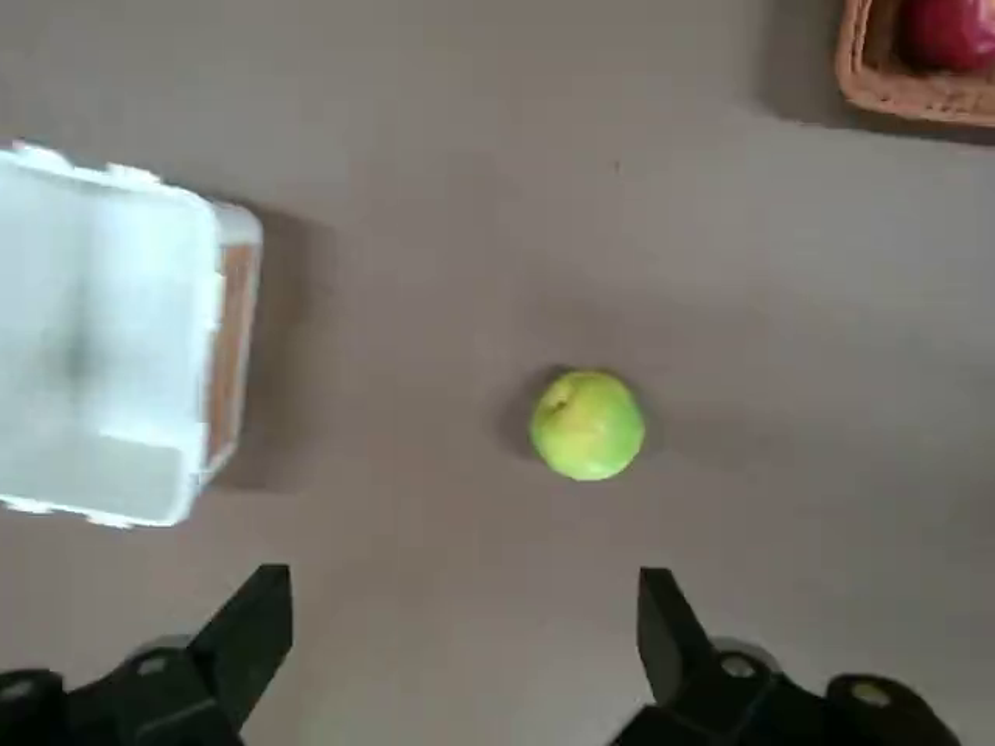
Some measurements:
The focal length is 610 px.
Q: Direction check: does moving the white plastic box at 92,336 to the green apple mean going left or right in the image? Format: JSON
A: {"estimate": "right"}
Q: From what you can see, is the green apple narrow enough to fit between fingers opened to 6 cm? Format: JSON
A: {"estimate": false}
